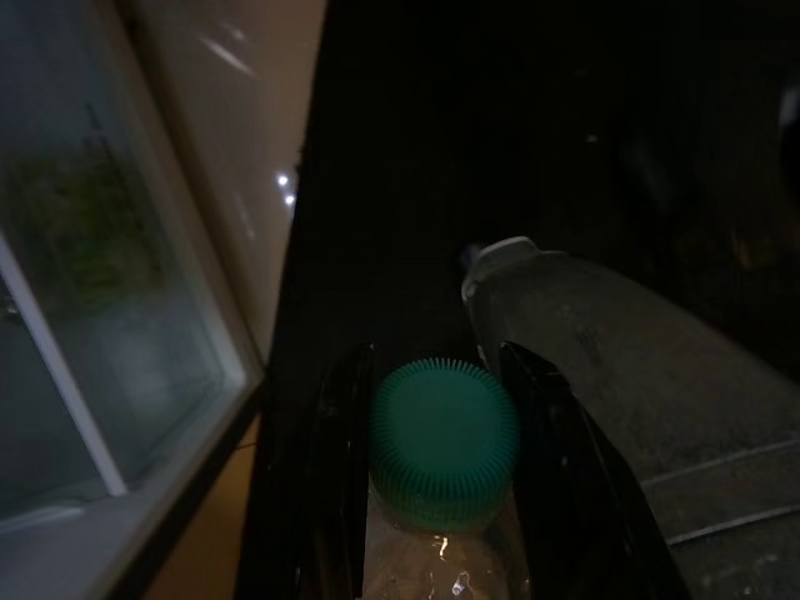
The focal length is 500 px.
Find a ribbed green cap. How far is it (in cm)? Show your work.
Position in the image: (443, 419)
Endpoints: (444, 359), (444, 531)
Apparent size = 531 - 359 = 172 px
Real size ≈ 3.2 cm
Depth = focal length * real size / apparent size = 500 * 3.2 / 172 = 9.3 cm
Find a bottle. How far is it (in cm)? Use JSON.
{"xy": [443, 528], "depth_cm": 8.6}
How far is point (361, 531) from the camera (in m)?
0.081
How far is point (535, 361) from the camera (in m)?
0.097
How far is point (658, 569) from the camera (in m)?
0.061
